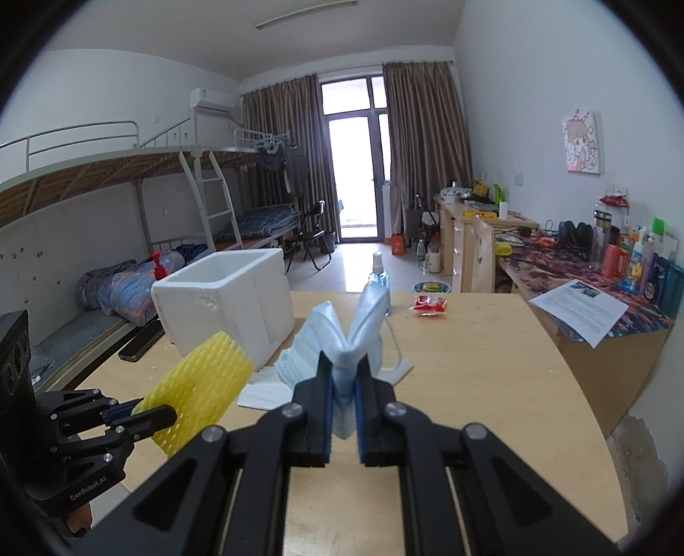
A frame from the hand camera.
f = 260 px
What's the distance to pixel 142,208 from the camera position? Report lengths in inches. 80.0 in
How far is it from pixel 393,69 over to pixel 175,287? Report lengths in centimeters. 395.5 cm
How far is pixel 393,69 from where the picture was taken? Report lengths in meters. 2.604 m
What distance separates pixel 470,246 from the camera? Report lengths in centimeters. 152.8 cm
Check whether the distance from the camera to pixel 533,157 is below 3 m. yes
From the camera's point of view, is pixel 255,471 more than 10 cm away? no
